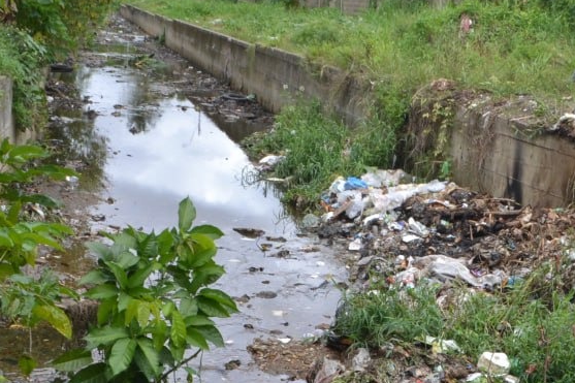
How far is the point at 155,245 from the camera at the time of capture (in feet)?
11.5

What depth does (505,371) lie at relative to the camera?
16.3 feet

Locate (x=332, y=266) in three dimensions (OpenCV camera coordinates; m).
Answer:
(0.42, 0.69, 8.18)

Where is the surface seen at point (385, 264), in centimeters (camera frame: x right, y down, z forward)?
(83, 62, 752)

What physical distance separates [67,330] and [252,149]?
35.0 feet

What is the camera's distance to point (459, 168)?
31.0 feet

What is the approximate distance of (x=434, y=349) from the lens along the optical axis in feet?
17.8

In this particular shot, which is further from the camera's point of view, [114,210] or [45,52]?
[45,52]

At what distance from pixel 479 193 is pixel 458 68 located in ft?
7.51

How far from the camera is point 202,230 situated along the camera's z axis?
358 centimetres

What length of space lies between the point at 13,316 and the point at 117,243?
0.61m

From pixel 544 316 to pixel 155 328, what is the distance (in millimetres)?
3065

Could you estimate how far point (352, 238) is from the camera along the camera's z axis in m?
8.76

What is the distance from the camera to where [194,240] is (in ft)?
11.4

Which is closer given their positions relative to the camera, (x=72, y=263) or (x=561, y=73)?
(x=72, y=263)

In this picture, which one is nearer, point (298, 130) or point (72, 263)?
point (72, 263)

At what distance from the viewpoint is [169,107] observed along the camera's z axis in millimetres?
18273

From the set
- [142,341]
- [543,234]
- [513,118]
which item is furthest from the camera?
[513,118]

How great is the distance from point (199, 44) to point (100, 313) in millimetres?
22185

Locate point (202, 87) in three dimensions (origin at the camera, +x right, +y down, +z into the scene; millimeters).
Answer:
(-1930, -2400, 21321)

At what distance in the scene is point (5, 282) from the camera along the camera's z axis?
2.80 metres

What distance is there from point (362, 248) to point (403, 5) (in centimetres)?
1321

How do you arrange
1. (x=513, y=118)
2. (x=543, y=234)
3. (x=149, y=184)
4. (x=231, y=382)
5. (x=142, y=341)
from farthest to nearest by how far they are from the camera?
(x=149, y=184) > (x=513, y=118) > (x=543, y=234) > (x=231, y=382) > (x=142, y=341)
